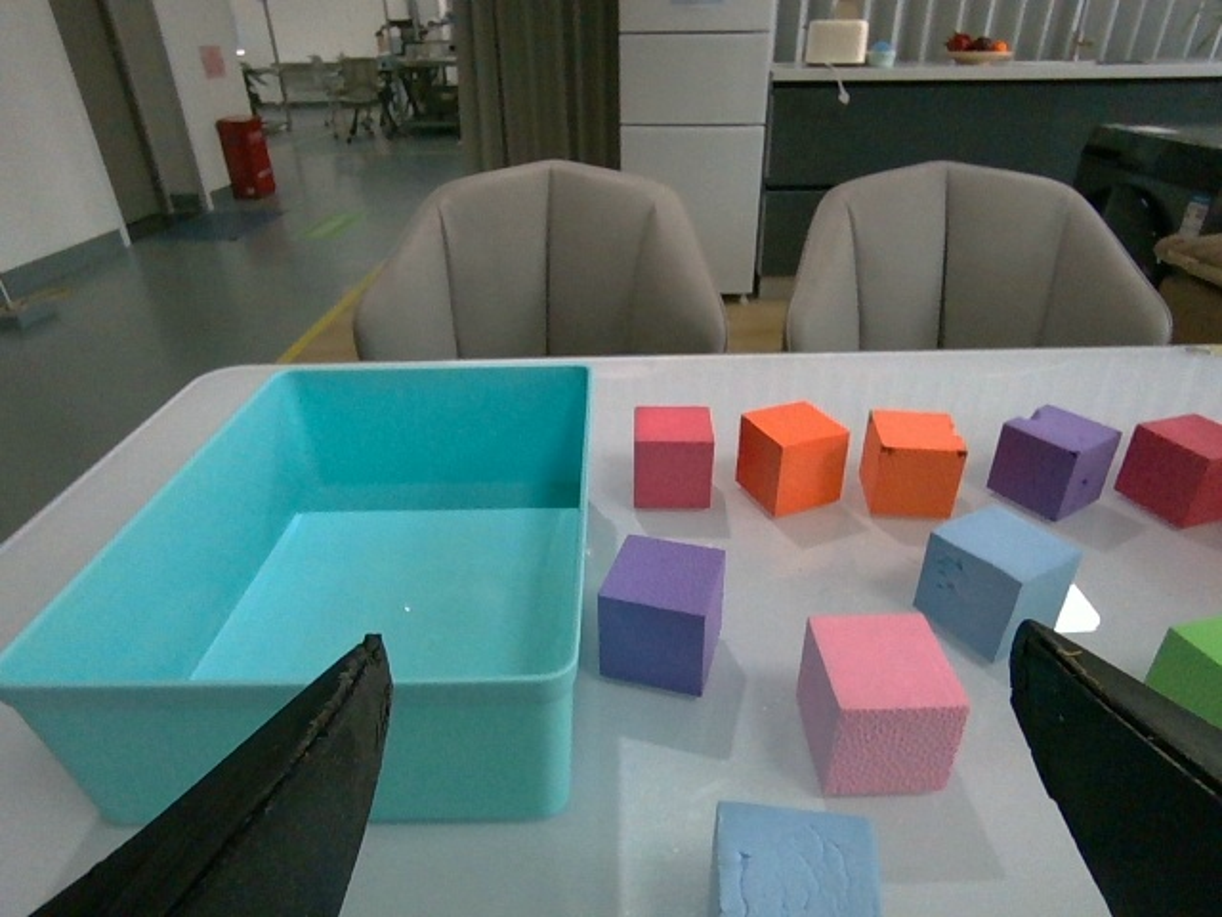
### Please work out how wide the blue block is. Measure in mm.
80 millimeters.

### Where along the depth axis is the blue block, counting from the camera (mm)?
419 millimeters.

